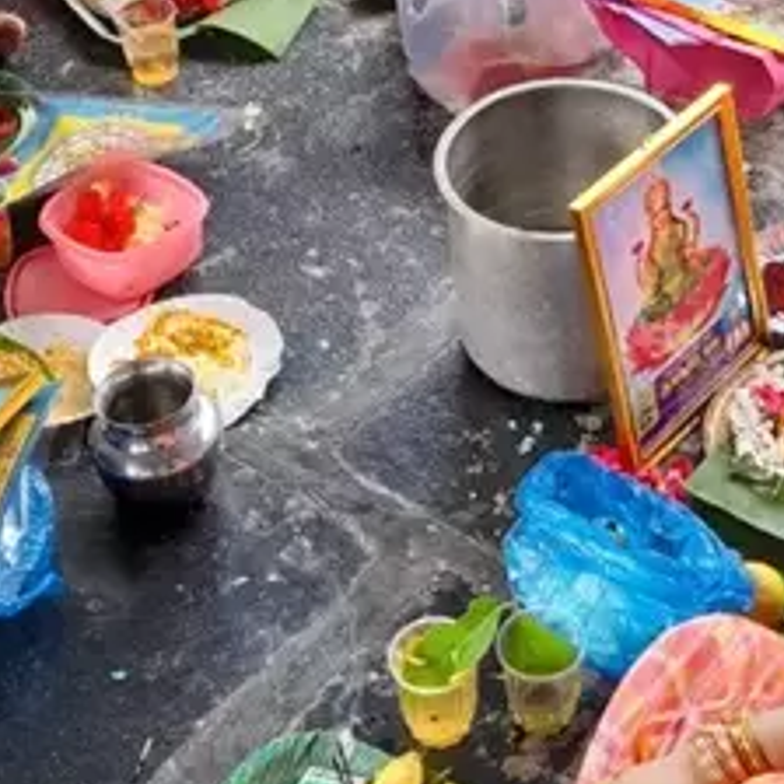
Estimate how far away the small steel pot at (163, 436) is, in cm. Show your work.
Endpoints: (156, 358), (156, 515)
True size ~ 22.4 cm
Size in pixels = 515 - 358 = 157 px
Focal length ~ 1960 px
Depth = focal length * true size / size in pixels = 1960 * 22.4 / 157 = 279.6 cm
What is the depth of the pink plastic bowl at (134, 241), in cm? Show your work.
Endpoints: (74, 283), (183, 175)
True size ~ 25.1 cm
Size in pixels = sqrt((183 - 74)**2 + (283 - 175)**2) = 153 px
Depth = focal length * true size / size in pixels = 1960 * 25.1 / 153 = 321.5 cm
